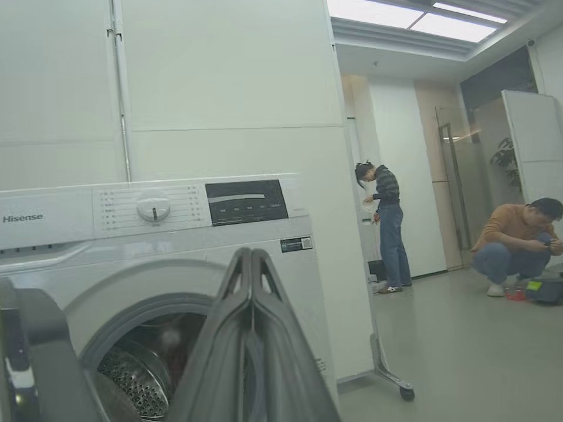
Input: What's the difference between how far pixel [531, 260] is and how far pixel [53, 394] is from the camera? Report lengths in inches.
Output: 93.1 inches
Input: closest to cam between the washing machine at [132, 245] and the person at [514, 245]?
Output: the washing machine
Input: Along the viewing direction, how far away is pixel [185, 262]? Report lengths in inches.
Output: 18.1 inches
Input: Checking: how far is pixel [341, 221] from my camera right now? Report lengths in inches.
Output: 48.3 inches
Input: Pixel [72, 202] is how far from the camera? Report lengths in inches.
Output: 16.1 inches
